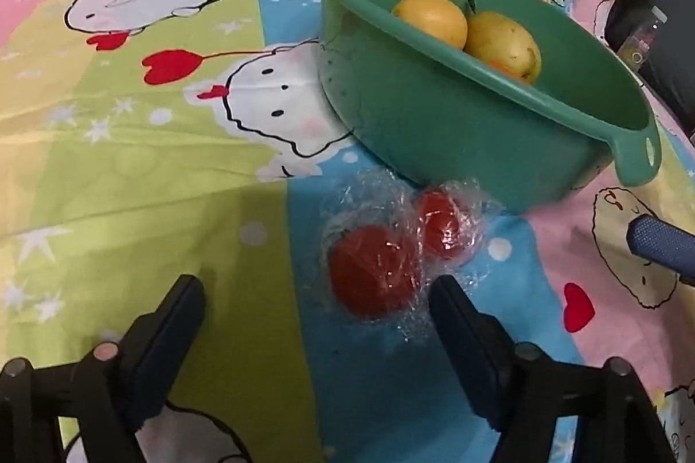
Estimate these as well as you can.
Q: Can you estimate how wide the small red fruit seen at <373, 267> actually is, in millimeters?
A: Probably around 31 mm.
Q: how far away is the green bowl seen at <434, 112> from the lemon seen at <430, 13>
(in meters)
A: ~0.136 m
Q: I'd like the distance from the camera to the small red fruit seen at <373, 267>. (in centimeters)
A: It's roughly 11.1 cm from the lens.
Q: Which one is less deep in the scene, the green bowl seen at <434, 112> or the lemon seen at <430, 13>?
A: The green bowl, by the look of it.
